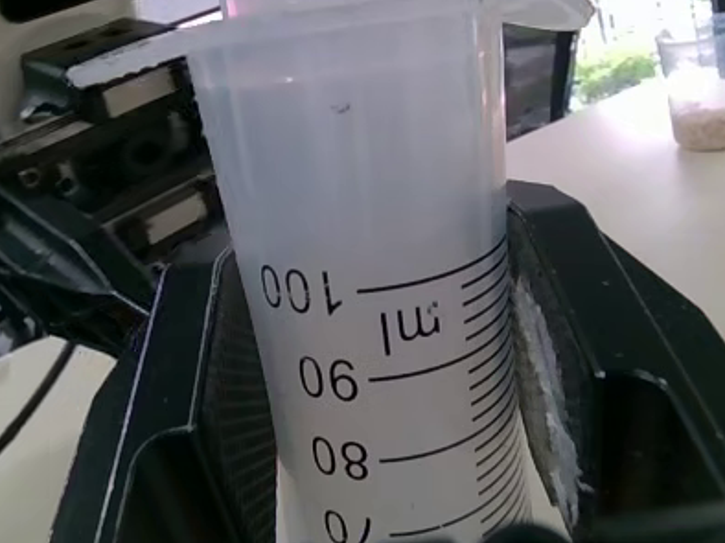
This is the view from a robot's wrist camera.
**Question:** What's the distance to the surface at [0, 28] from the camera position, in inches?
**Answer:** About 5.5in.

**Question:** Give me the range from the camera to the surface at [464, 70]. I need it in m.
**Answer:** About 0.072m from the camera.

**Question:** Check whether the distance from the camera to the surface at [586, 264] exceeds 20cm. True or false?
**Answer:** False.

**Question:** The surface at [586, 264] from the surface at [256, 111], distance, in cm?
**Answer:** I'd say 3.6cm.

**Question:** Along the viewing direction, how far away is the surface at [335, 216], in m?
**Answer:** 0.074m.

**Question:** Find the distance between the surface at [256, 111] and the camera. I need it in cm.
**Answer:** The camera is 7.2cm from the surface at [256, 111].

